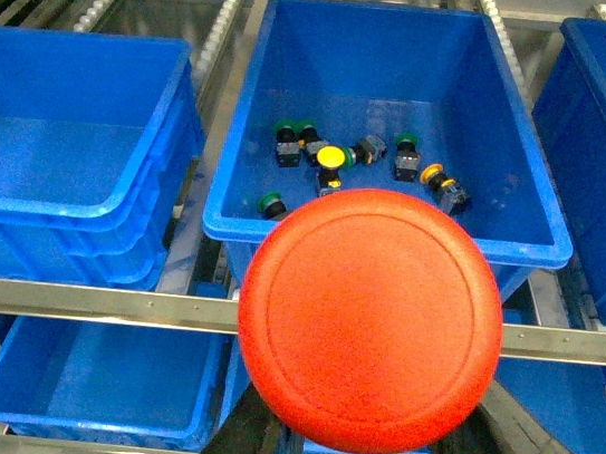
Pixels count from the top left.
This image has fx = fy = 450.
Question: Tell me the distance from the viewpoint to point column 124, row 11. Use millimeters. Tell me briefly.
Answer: I'd say 1113 mm.

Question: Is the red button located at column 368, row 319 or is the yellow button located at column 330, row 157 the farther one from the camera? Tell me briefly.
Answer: The farther one is the yellow button.

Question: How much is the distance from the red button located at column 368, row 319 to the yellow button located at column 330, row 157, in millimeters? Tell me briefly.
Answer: Approximately 592 mm.

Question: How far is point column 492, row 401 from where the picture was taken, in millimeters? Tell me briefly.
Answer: It's 72 mm away.

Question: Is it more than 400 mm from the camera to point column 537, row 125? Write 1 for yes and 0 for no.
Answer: 1

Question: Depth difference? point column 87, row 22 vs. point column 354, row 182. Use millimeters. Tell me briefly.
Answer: Something like 276 mm.

